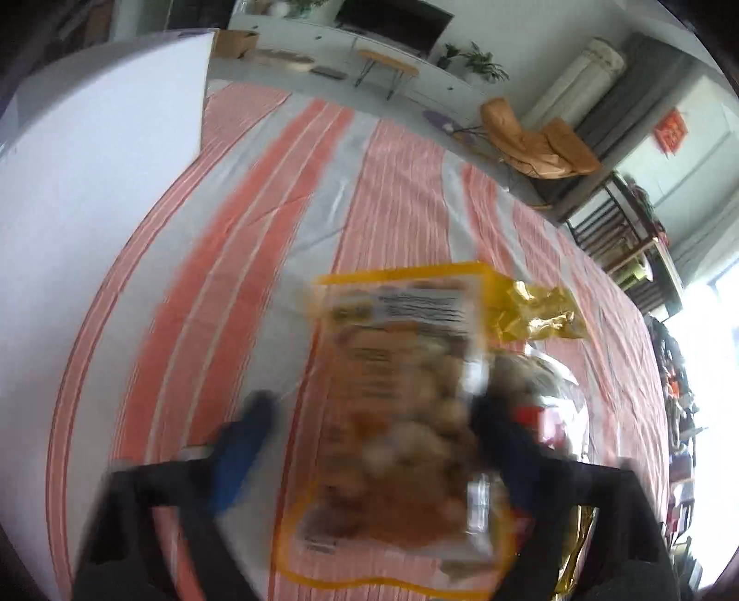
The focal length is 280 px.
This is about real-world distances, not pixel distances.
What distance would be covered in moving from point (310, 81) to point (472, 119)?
1.411 m

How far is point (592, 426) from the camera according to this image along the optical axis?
0.722ft

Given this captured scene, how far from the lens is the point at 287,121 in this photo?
232 mm

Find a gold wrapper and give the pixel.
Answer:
[541,315]

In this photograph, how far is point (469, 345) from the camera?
11.1cm

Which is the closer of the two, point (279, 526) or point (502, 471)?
point (502, 471)

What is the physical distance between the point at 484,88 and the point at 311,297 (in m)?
2.704

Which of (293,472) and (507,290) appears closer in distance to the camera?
(293,472)

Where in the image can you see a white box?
[93, 194]

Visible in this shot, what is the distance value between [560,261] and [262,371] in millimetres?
397

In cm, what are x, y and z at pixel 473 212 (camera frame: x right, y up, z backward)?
(10.8, 11.2, -27.9)

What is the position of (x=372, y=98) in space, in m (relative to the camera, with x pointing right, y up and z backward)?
(-0.007, 1.561, -1.598)

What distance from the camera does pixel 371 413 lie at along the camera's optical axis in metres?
0.105

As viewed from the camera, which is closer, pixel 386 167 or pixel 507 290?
pixel 507 290

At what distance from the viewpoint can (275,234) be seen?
6.63 inches

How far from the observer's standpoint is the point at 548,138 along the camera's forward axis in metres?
1.499

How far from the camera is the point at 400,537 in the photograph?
0.268 feet

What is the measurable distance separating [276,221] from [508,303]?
0.581ft

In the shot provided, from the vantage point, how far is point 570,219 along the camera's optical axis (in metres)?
1.844
